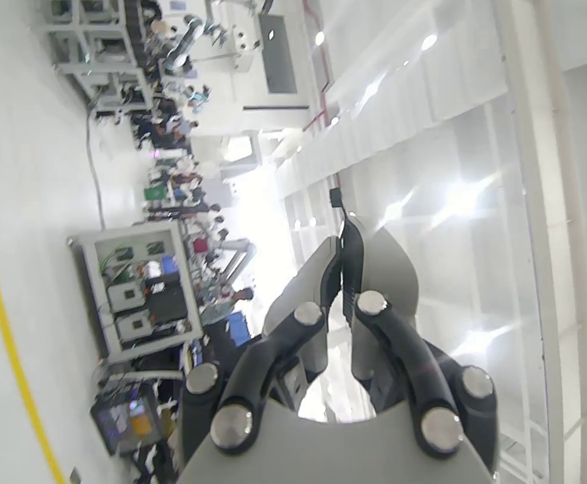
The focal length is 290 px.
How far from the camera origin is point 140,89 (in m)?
3.804

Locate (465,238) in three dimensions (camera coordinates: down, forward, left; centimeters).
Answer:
(-5.3, 369.5, -245.3)

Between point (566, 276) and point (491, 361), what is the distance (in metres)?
1.783

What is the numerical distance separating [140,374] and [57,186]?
6.133 feet

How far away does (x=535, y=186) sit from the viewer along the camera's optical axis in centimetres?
252.1

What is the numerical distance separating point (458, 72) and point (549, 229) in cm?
200.1

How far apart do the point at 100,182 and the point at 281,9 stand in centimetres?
444.7

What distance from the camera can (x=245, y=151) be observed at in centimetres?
611.3

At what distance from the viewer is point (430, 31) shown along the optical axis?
321.3 centimetres

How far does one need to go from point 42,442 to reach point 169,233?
1.869 m

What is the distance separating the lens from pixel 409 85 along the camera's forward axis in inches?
138.20

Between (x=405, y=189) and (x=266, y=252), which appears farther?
(x=266, y=252)

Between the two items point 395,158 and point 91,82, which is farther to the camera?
point 395,158

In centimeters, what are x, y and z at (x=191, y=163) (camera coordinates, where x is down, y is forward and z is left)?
(-151.3, 566.9, 187.8)

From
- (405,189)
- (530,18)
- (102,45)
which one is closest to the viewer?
(530,18)

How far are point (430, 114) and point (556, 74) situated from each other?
1.307 meters

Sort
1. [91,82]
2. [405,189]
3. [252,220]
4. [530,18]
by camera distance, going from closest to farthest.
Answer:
1. [530,18]
2. [91,82]
3. [405,189]
4. [252,220]

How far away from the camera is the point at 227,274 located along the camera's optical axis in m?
3.846

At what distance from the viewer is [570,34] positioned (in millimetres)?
2228

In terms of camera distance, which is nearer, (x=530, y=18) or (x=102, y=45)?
(x=530, y=18)

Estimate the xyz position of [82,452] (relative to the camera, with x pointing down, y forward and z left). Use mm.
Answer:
(1480, 2078, 1479)

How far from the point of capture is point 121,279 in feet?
9.772

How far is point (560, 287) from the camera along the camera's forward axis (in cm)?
263.5
